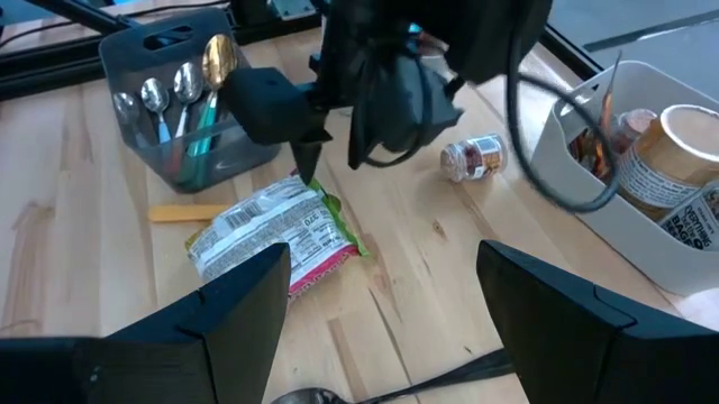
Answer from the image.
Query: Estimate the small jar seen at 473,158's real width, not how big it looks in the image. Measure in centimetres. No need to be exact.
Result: I'd say 4 cm.
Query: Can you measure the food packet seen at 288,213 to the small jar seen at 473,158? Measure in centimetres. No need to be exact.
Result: That's roughly 18 cm.
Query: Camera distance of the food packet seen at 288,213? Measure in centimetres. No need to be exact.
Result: The food packet seen at 288,213 sits about 30 cm away.
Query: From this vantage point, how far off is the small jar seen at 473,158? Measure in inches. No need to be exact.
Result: Close to 14 in.
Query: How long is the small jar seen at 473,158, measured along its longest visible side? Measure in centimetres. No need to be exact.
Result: It's about 6 cm long.
